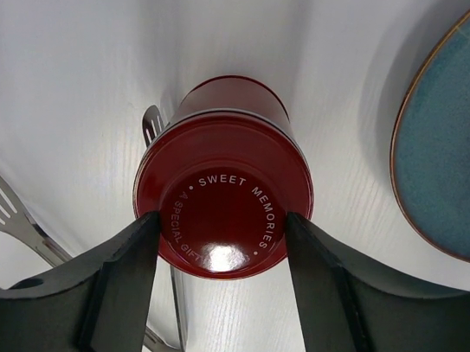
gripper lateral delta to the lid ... 0.001 m right
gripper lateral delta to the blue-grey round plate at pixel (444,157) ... 0.156 m right
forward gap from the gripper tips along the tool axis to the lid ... 0.006 m
